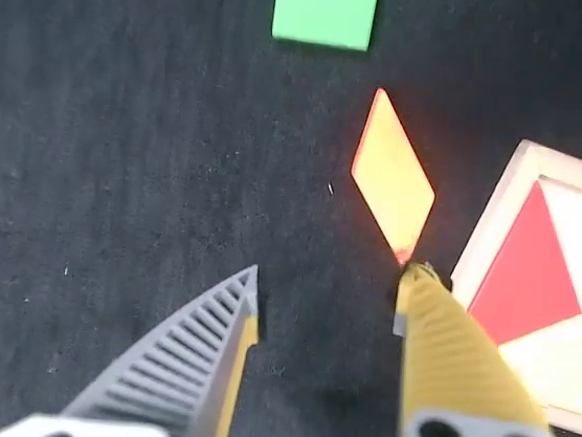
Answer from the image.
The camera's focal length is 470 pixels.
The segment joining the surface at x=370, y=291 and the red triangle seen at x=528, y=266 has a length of 2.6 in.
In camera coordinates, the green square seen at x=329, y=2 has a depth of 6.3 in.
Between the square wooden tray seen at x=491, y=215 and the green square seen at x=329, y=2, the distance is 4.2 in.
